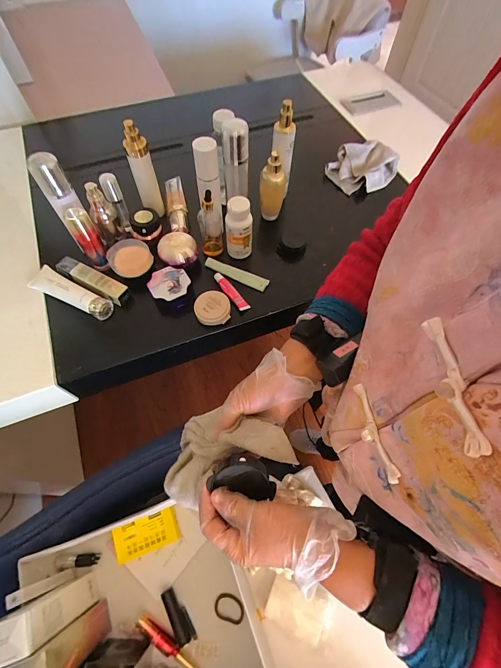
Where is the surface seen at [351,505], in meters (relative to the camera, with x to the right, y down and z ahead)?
(0.142, 0.243, 0.414)

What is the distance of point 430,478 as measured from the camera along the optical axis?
19.3cm

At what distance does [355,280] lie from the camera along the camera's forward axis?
13.67 inches

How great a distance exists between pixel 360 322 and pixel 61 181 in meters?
0.510

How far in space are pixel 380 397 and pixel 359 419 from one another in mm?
31

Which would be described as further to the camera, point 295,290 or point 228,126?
point 295,290

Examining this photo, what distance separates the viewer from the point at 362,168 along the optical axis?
767 millimetres

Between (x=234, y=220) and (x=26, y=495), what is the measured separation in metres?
1.068

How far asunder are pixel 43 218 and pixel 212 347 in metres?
0.467

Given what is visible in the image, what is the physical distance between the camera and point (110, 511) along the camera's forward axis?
1.772 ft

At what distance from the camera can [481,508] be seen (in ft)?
0.528

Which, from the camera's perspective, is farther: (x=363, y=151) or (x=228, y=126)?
(x=363, y=151)

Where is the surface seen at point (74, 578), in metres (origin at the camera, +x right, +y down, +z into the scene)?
(-0.295, 0.411, 0.481)

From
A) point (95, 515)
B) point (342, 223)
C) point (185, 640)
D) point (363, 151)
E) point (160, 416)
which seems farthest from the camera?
point (160, 416)

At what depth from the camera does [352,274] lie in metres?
0.352

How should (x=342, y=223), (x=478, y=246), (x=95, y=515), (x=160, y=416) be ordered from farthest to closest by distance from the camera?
(x=160, y=416) > (x=342, y=223) > (x=95, y=515) > (x=478, y=246)

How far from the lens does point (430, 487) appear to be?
194 mm

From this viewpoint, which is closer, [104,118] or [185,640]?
[185,640]

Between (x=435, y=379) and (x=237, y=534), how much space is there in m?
0.217

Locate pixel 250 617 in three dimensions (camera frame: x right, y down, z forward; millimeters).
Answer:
(0, 427, 432)

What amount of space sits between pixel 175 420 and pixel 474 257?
4.004ft

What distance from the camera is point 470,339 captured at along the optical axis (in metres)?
0.167

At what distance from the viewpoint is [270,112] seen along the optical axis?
893 mm
